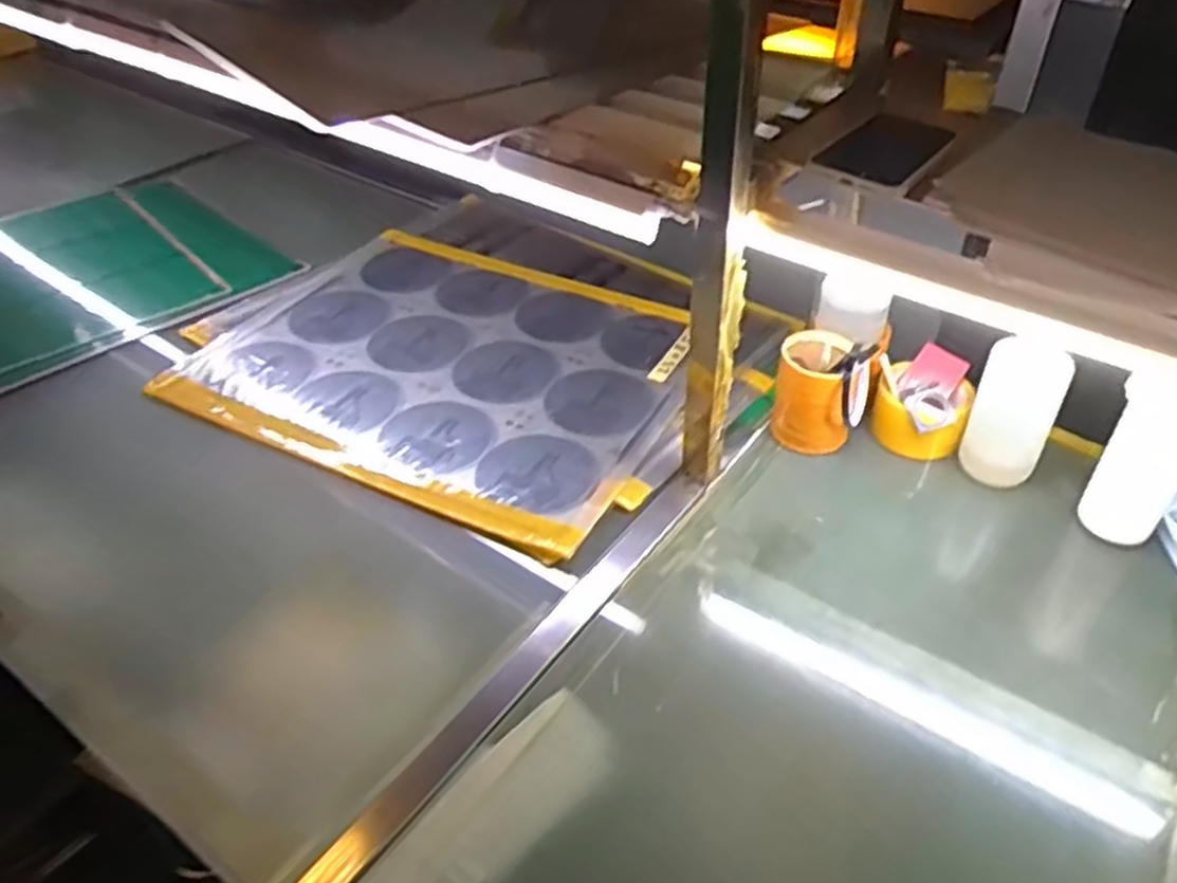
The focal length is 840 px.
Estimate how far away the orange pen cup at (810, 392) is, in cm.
88.0
